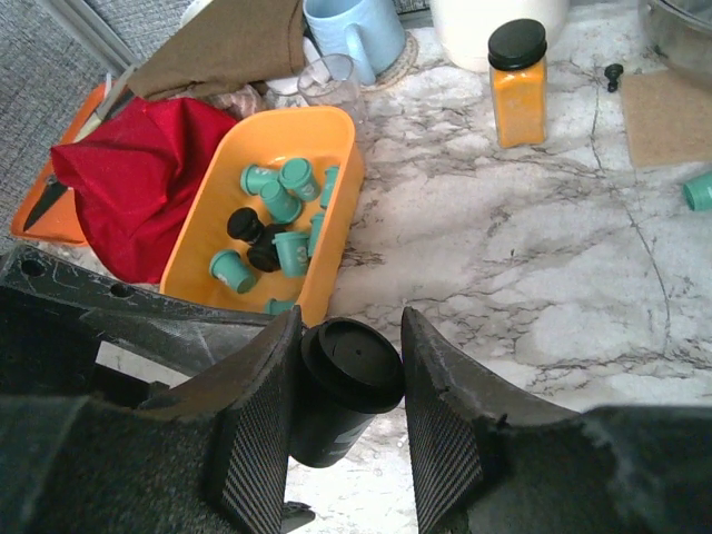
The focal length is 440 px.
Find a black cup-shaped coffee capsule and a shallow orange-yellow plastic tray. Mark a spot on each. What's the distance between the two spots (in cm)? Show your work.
Black cup-shaped coffee capsule: pixel (352, 378), depth ~ 12.0 cm
Shallow orange-yellow plastic tray: pixel (317, 134), depth ~ 46.7 cm
Difference across the image ~ 18.0 cm
Depth difference = 46.7 - 12.0 = 34.7 cm
Total distance = sqrt(difference across the image**2 + depth difference**2) = sqrt(18.0**2 + 34.7**2) = 39.1 cm
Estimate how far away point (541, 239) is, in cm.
36.8
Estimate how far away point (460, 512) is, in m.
0.073
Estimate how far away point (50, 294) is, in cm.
16.8
